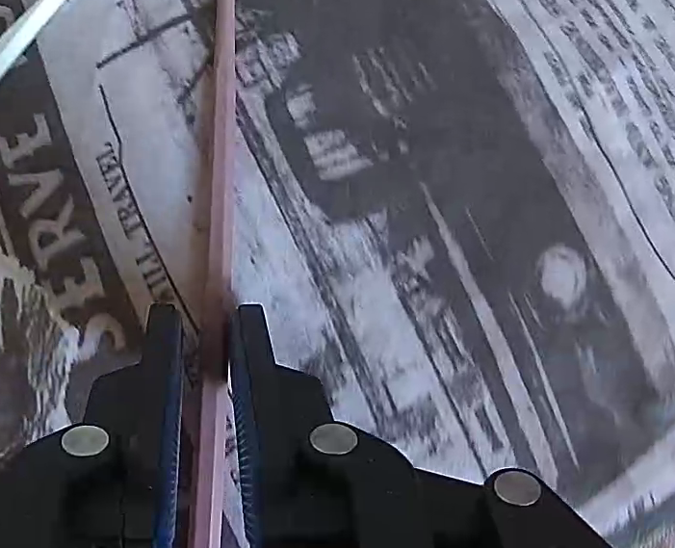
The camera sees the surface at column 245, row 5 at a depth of 13.6 centimeters.
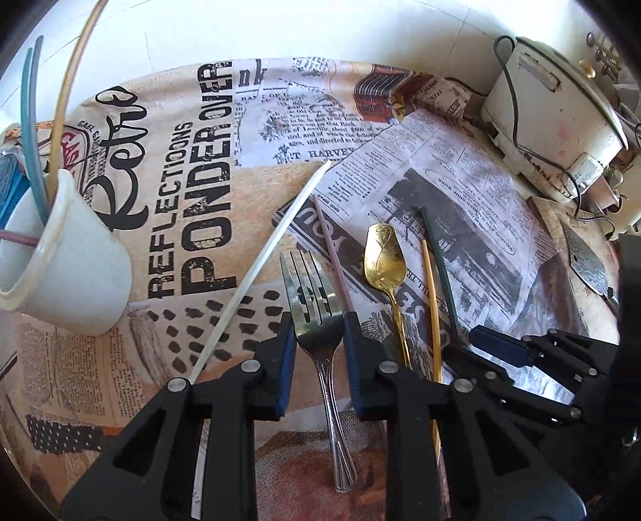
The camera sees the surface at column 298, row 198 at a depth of 18.8 centimeters.
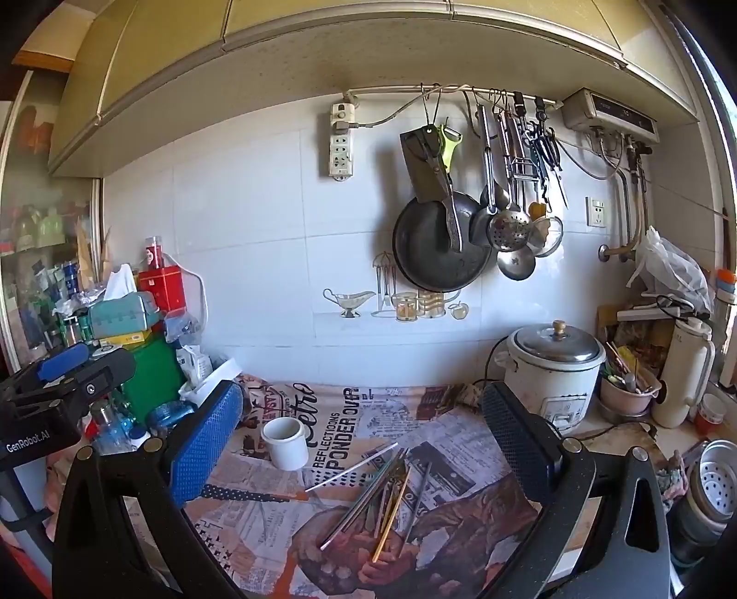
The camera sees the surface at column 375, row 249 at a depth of 68.1 centimeters.
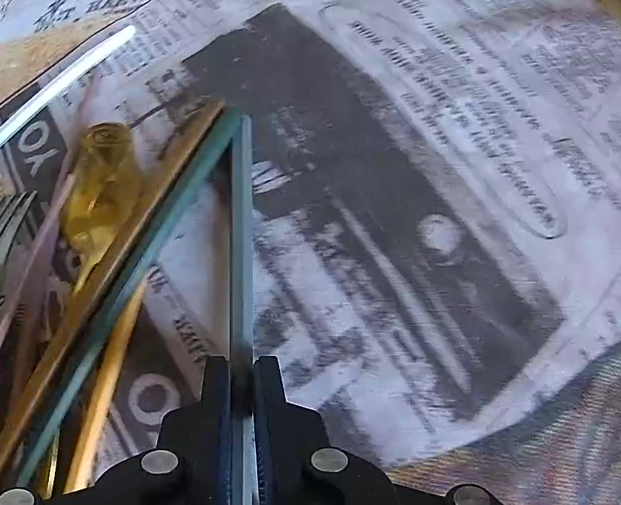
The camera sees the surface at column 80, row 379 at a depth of 12.1 centimeters.
